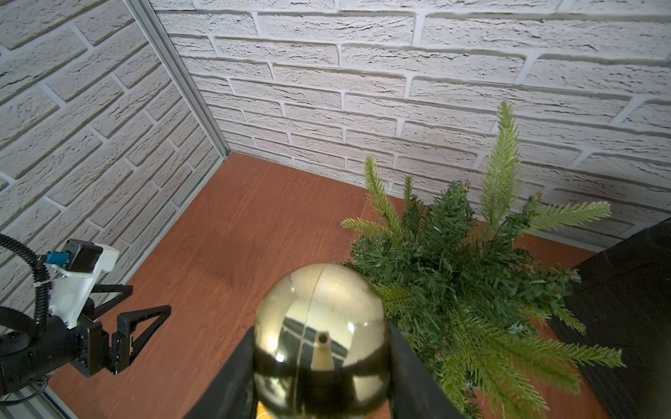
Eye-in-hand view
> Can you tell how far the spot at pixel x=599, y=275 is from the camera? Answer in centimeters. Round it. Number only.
33
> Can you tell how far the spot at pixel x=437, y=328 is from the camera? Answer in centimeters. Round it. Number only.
17
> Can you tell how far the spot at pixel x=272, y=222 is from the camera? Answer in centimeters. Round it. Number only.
65
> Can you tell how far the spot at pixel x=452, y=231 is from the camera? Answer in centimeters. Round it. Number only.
20
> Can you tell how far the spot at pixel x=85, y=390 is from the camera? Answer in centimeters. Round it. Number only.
50
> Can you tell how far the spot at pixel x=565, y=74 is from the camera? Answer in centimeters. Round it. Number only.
33
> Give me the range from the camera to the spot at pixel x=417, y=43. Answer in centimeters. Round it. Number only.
38
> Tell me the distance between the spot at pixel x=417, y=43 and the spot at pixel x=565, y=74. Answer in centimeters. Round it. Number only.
21
